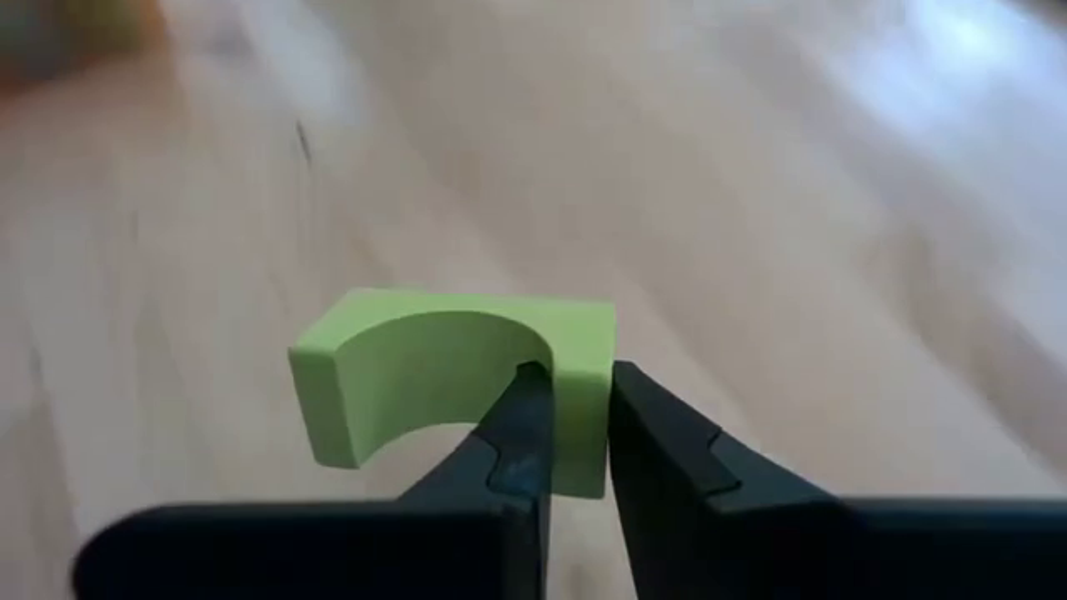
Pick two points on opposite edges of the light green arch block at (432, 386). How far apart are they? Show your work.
Physical size ~ 6.1 cm
Edges: (293, 375), (607, 401)
Size in pixels = sqrt((607 - 293)**2 + (401 - 375)**2) = 315 px
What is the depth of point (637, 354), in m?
0.232
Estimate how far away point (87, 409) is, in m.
0.214
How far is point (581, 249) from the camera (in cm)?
25.5
